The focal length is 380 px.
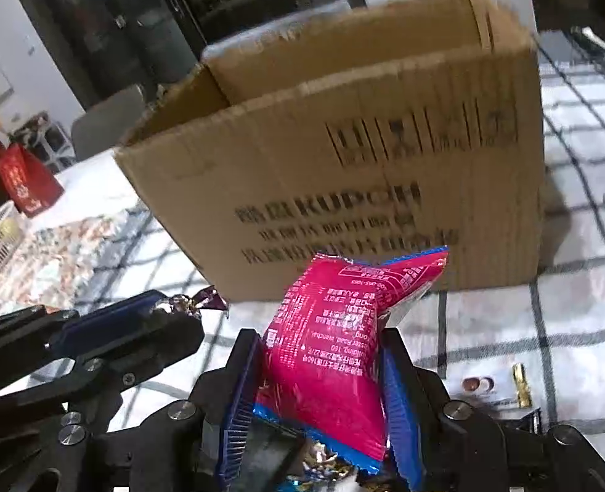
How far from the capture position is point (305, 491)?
0.173 metres

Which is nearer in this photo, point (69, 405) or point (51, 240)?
point (69, 405)

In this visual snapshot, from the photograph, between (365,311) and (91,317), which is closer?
(365,311)

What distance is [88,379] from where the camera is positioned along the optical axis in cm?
10.2

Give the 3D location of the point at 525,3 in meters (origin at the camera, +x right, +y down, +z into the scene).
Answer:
(0.755, -0.828, 0.937)

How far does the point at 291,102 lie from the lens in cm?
15.2

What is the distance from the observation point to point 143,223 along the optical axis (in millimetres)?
476

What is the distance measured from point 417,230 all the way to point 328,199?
0.162ft

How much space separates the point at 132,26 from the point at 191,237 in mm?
1761

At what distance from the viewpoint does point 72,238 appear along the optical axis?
0.572m

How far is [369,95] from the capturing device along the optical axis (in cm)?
14.2

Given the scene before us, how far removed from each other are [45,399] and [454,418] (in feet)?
0.374

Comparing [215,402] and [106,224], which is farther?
[106,224]

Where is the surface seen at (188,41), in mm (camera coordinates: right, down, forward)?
(-513, -901, 1456)

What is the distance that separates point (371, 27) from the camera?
0.794 ft

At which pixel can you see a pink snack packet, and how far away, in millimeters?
(331, 360), 100 millimeters

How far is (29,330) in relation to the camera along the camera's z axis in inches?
5.21

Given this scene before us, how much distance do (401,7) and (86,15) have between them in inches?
76.73
